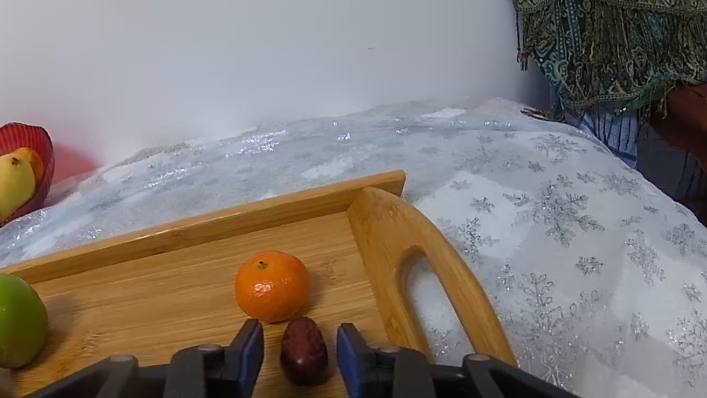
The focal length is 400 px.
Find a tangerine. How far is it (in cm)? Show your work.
Pixel: (271, 286)
Opposite edges: (236, 276), (308, 296)
Size in pixels = √((308 − 236)² + (296 − 276)²) = 75 px
Actual size ≈ 3.7 cm
Depth = focal length × actual size / size in pixels = 400 × 3.7 / 75 = 19.7 cm
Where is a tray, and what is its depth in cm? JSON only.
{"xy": [148, 293], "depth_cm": 23.5}
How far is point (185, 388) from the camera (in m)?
0.075
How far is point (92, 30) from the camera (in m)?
0.478
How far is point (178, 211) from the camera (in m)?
0.344
